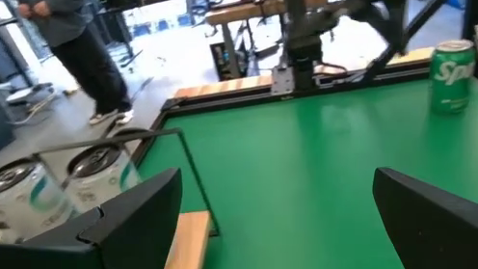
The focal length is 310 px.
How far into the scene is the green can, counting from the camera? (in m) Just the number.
0.55

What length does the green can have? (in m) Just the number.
0.13

